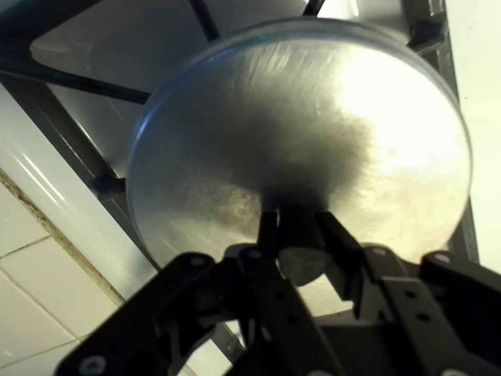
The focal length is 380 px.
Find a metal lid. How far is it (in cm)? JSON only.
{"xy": [206, 156], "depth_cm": 15.7}
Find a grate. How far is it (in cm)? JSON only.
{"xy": [102, 87], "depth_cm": 22.0}
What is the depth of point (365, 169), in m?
0.157
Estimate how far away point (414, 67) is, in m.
0.136
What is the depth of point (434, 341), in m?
0.079
